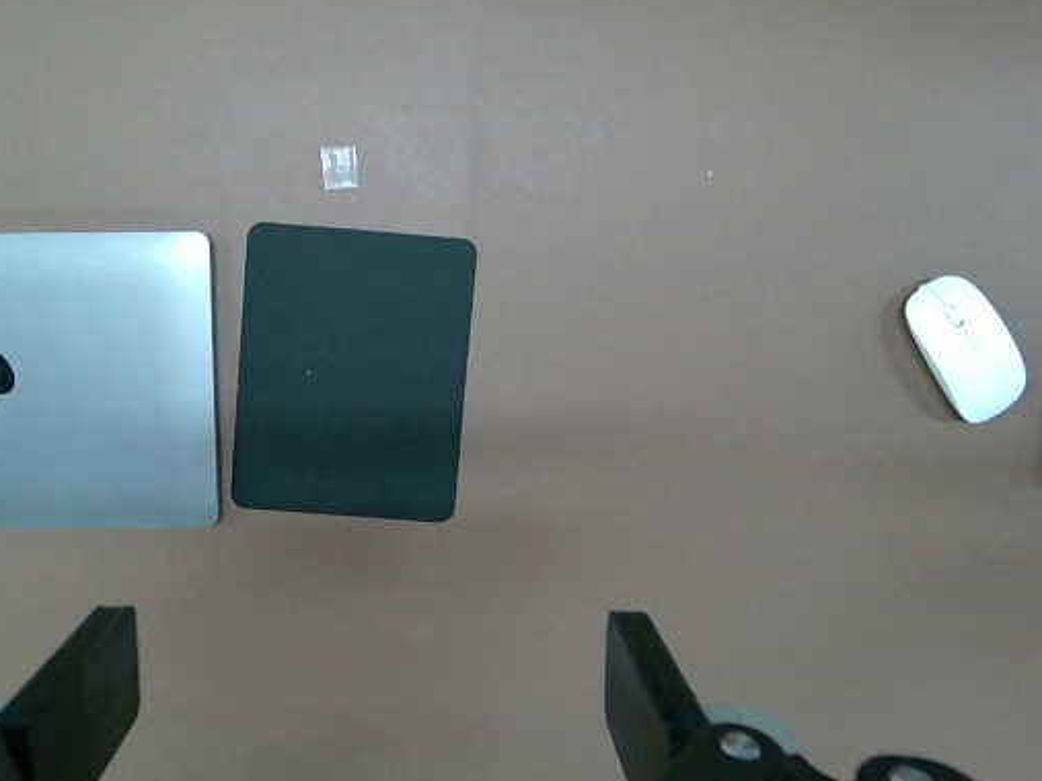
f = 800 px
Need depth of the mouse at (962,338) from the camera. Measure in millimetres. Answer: 570 mm
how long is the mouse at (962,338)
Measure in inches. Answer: 4.4 in
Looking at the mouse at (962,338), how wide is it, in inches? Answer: 2.5 in
